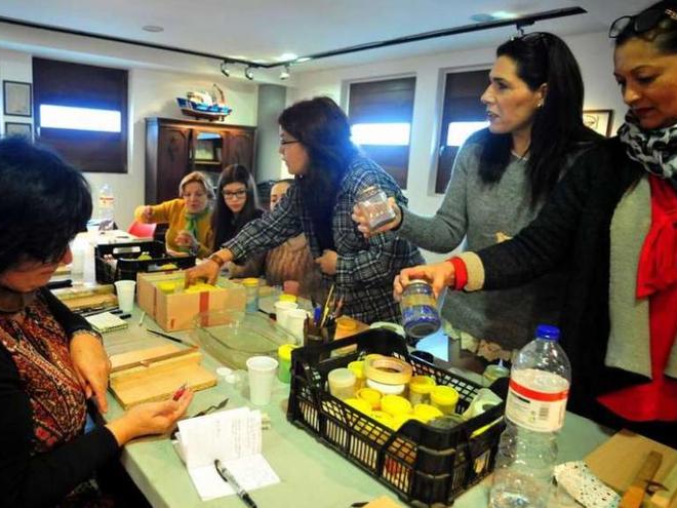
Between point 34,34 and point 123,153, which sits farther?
point 123,153

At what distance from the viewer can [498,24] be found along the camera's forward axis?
385 cm

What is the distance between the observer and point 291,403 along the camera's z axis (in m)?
1.11

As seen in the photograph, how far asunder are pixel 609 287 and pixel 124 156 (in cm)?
569

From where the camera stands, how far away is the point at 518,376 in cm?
92

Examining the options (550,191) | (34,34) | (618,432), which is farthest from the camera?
(34,34)

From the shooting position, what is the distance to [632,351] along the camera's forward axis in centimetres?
104

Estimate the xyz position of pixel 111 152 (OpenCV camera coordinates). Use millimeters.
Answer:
(-2697, -1205, 5610)

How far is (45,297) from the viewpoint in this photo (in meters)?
1.39

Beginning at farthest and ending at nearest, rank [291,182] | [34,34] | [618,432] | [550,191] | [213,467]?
[34,34]
[291,182]
[550,191]
[618,432]
[213,467]

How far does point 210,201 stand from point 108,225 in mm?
1080

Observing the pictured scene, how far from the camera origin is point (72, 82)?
5.20 meters

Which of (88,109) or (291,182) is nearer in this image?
(291,182)

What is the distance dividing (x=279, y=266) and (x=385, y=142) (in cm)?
360

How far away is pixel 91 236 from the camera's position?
353 centimetres

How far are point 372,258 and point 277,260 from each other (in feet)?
2.60

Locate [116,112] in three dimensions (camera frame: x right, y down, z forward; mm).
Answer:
(-2624, -1672, 5589)

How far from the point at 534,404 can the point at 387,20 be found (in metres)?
3.65

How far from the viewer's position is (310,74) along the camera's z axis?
6.21m

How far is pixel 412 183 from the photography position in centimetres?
533

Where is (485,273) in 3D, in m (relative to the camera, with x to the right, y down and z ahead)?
(0.35, 0.05, 1.23)

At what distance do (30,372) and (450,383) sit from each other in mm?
901

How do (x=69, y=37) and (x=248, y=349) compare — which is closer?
(x=248, y=349)
